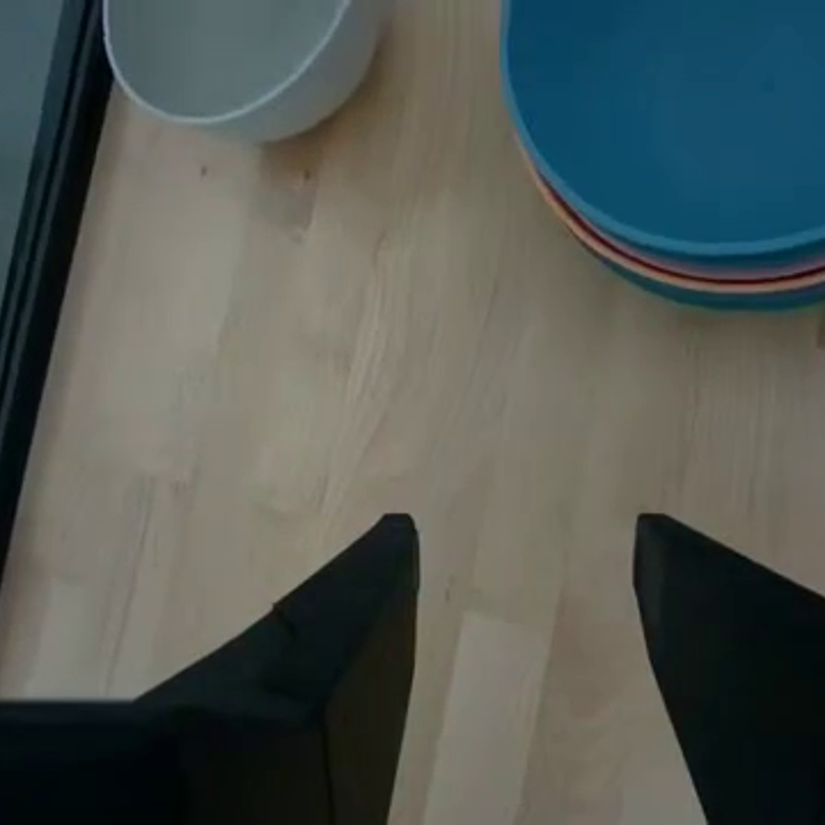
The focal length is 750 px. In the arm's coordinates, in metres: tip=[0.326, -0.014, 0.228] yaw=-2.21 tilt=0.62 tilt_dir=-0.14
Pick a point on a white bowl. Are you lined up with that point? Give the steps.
White bowl: pixel (241, 67)
Where the gripper would land if lowered straight down: (667, 552)
Error right in the picture ≈ -0.217 m
Error up in the picture ≈ 0.274 m
Picture right, in the arm's axes = (cos(yaw), sin(yaw)) = (cos(-2.21), sin(-2.21)) = (-0.597, -0.803)
Picture up, in the arm's axes = (-sin(yaw), cos(yaw)) = (0.803, -0.597)
Move = error right × picture right + error up × picture up = -0.217 × (-0.597, -0.803) + 0.274 × (0.803, -0.597) = (0.350, 0.011) m
New position = tip + move = (0.326, -0.014) + (0.350, 0.011) = (0.676, -0.003) m
Distance to move = √(0.350² + 0.011²) = 0.350 m
Lined up (within 0.02 m)? 0.350 ≥ 0.02, so no
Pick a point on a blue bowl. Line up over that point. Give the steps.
Blue bowl: pixel (791, 299)
Where the gripper would land if lowered straight down: (667, 552)
Error right in the picture ≈ 0.052 m
Error up in the picture ≈ 0.083 m
Picture right, in the arm's axes = (cos(yaw), sin(yaw)) = (cos(-2.21), sin(-2.21)) = (-0.597, -0.803)
Picture up, in the arm's axes = (-sin(yaw), cos(yaw)) = (0.803, -0.597)
Move = error right × picture right + error up × picture up = 0.052 × (-0.597, -0.803) + 0.083 × (0.803, -0.597) = (0.036, -0.091) m
New position = tip + move = (0.326, -0.014) + (0.036, -0.091) = (0.362, -0.105) m
Distance to move = √(0.036² + (-0.091)²) = 0.098 m
Lined up already (within 0.02 m)? 0.098 ≥ 0.02, so no
